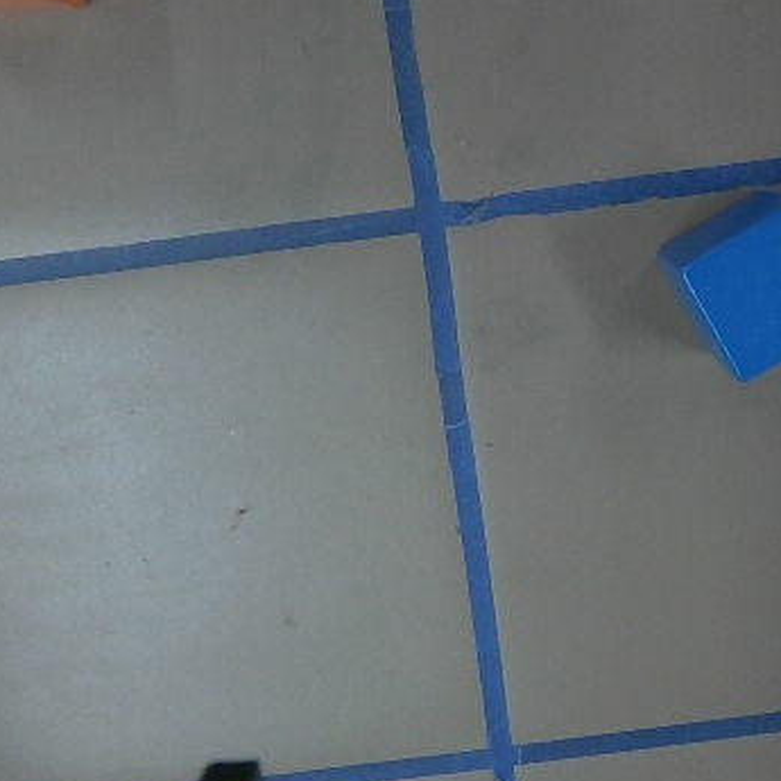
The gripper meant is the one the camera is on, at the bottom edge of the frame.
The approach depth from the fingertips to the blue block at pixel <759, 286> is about 21.5 cm.
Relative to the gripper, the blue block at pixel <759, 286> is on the right.
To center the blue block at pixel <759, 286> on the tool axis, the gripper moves 7.8 cm to the right and 7.3 cm up.
